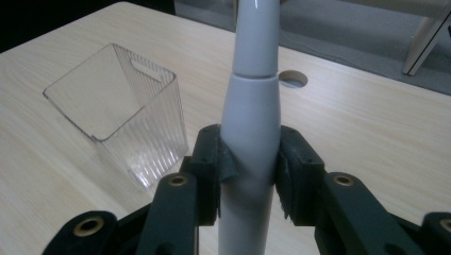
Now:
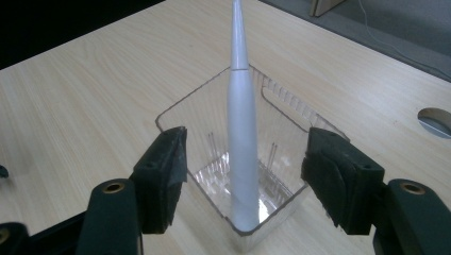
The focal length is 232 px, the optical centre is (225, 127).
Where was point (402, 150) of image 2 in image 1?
hidden
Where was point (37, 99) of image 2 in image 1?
out of view
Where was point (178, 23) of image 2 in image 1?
[88, 38]
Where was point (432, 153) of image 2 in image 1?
[285, 99]
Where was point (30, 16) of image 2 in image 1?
out of view
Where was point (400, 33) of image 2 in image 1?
[309, 33]
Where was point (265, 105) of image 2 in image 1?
[137, 74]
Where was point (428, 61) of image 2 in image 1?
[333, 52]
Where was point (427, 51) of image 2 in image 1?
[331, 45]
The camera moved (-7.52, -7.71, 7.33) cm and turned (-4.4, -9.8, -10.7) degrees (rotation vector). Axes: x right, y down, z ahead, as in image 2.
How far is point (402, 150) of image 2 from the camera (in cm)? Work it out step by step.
Same point in image 1: hidden, so can't triangulate
Depth by eye ≈ 26.9 cm
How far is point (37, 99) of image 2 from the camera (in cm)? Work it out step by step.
Same point in image 1: out of view, so can't triangulate
Depth by eye ≈ 35.1 cm
